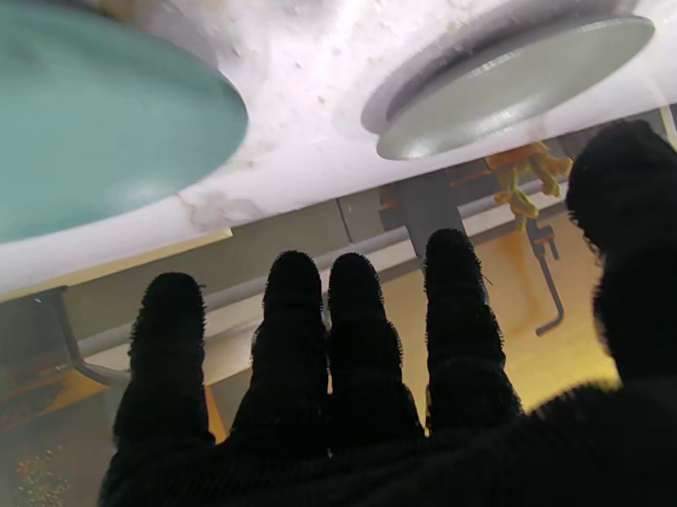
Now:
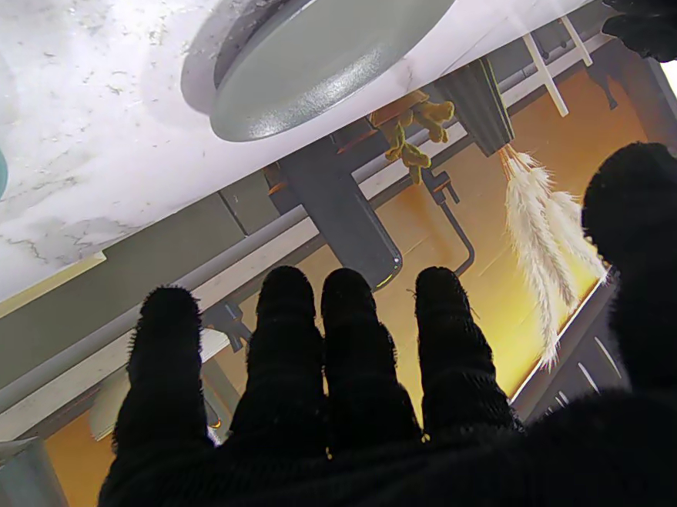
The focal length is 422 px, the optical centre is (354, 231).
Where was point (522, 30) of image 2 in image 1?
[661, 101]
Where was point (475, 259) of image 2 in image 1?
[563, 321]
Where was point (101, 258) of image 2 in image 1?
[228, 233]
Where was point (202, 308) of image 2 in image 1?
hidden
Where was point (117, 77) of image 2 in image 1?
[328, 90]
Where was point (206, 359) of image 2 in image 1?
hidden
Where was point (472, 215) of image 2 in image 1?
[567, 275]
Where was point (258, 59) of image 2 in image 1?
[437, 93]
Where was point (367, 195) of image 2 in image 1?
[469, 231]
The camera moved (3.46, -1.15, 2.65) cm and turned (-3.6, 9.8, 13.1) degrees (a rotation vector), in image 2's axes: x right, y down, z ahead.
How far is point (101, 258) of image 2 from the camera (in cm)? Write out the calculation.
Match in image 1: (228, 233)
Lens distortion: small
With the camera's turn undone = (228, 233) rotated by (3.6, -9.8, -13.1) degrees = (146, 245)
Disparity in x = 146 − 101 = 45 px
Pixels from centre = 146 − 354 = -208 px
Depth = (focal length × move right − pixels from centre × move ahead) / disparity = (422 × 3.46 − (-208) × 2.65) / 45 = (1460.12 − (-551.2)) / 45 = 2011.32 / 45 = 44.7 cm
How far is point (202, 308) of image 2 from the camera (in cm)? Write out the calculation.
Match in image 1: hidden, so can't triangulate
Estimated depth ≈ 50.0 cm
